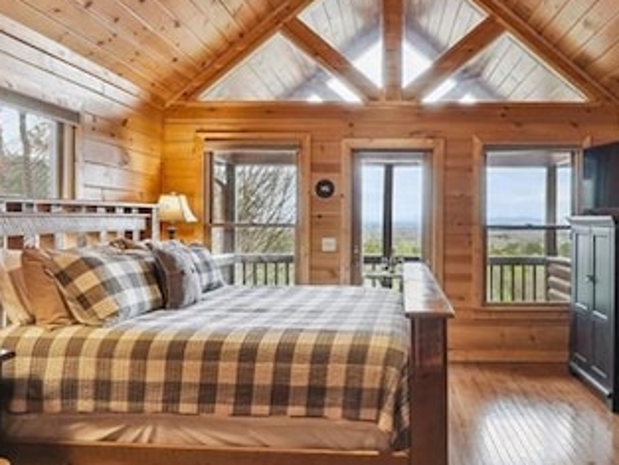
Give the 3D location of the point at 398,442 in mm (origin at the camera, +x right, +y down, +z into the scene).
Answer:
(374, 859, 2284)

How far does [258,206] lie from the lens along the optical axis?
562 centimetres

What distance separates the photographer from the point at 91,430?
8.31ft

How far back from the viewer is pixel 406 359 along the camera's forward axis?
2322 mm

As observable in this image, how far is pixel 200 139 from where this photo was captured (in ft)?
18.2

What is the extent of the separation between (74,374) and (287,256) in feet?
10.3

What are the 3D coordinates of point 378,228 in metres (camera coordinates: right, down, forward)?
(0.70, -0.04, 5.47)

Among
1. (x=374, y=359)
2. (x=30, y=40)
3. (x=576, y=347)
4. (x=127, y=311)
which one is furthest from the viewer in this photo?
(x=576, y=347)

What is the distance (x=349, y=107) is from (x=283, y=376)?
346 centimetres

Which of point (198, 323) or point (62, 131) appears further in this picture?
point (62, 131)

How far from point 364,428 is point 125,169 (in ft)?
11.0

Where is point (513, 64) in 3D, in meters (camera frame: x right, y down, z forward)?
(1.91, -1.56, 5.05)

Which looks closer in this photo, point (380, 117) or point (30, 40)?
point (30, 40)

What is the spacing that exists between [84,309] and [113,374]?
15.0 inches

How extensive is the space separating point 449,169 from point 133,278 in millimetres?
3229

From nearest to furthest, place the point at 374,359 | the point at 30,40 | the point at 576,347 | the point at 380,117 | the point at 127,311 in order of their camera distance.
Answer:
1. the point at 374,359
2. the point at 127,311
3. the point at 30,40
4. the point at 576,347
5. the point at 380,117

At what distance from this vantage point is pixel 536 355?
504cm

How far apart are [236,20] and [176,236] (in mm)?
2012

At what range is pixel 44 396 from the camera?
255 centimetres

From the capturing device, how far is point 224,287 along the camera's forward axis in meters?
4.04

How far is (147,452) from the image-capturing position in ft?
8.14

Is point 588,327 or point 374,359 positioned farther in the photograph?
point 588,327

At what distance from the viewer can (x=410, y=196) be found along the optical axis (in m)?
5.40
